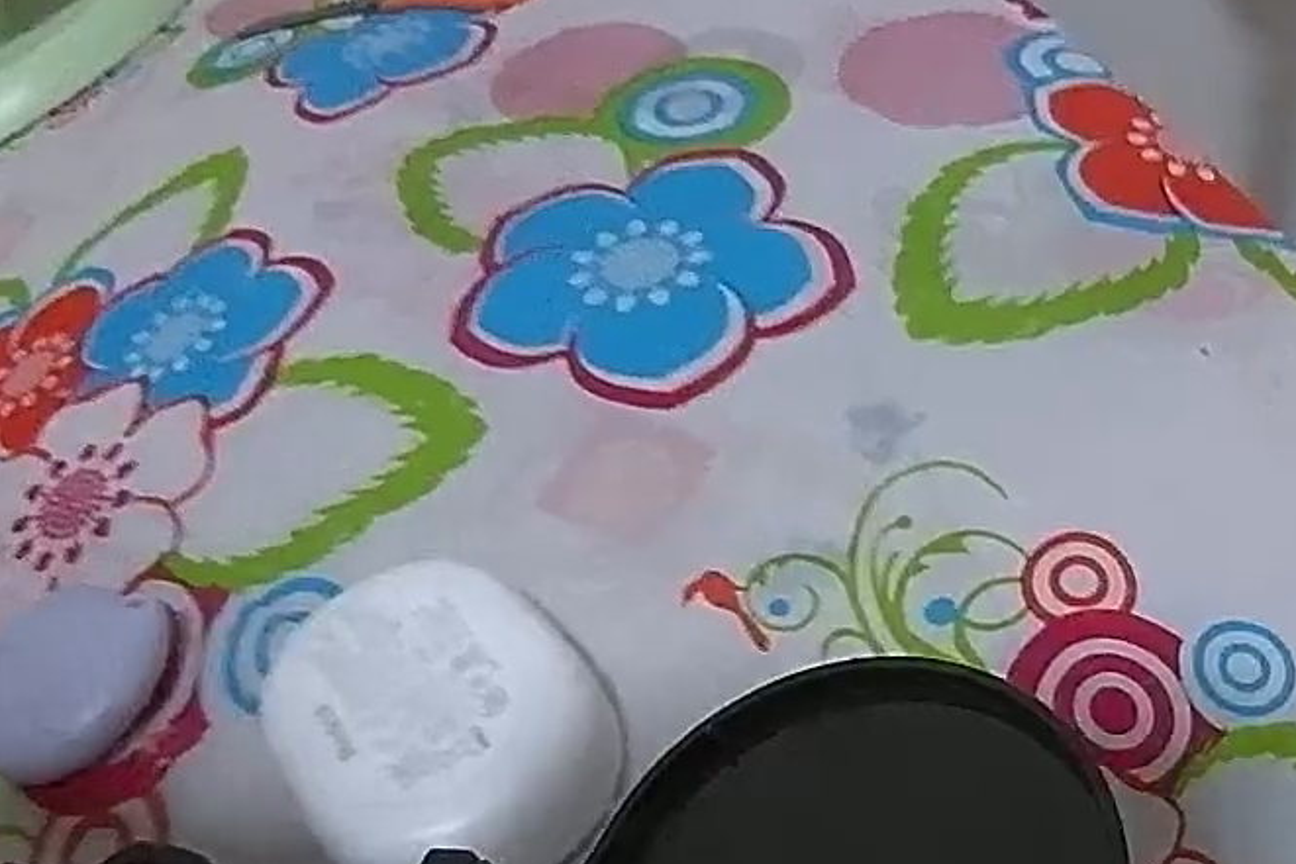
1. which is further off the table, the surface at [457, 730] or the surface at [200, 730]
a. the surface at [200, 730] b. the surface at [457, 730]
b. the surface at [457, 730]
